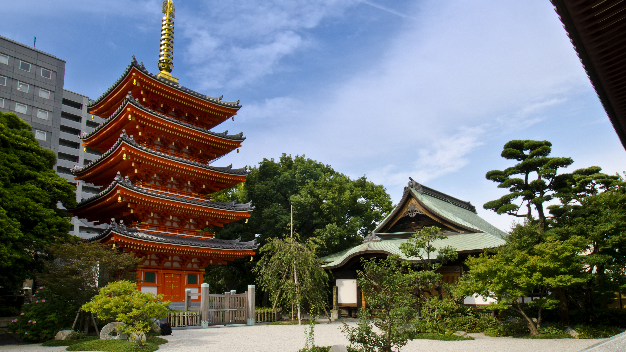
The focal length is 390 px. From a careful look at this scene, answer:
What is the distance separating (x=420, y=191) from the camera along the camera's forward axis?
22703 mm

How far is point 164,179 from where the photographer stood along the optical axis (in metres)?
20.4

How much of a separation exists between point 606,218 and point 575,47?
1199 cm

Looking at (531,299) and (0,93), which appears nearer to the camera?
(531,299)

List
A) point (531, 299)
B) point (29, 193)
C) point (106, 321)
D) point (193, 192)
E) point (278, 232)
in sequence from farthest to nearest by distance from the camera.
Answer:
point (278, 232), point (193, 192), point (531, 299), point (29, 193), point (106, 321)

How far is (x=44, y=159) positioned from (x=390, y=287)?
620 inches

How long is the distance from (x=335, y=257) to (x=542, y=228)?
445 inches

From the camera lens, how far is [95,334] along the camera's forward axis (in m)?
12.3

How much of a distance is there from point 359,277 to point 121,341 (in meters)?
6.63

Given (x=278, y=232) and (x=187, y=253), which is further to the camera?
(x=278, y=232)

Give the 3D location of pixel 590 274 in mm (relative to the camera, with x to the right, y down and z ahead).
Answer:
(8700, 3095, 12359)

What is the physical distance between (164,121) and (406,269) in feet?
45.6

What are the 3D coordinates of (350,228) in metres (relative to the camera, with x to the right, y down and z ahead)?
(2.67, 3.71, 28.11)

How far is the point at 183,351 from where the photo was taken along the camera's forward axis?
33.2ft

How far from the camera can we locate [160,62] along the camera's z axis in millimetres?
22625

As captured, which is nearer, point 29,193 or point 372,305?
point 372,305

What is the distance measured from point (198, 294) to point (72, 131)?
127ft

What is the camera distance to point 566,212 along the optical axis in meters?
14.5

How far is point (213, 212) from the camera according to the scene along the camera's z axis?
2047 cm

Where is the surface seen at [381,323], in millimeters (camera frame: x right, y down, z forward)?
(1410, 3035, 8117)

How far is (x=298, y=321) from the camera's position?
59.8ft

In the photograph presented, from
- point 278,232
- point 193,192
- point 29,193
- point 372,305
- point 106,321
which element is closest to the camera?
point 372,305

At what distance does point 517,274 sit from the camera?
495 inches
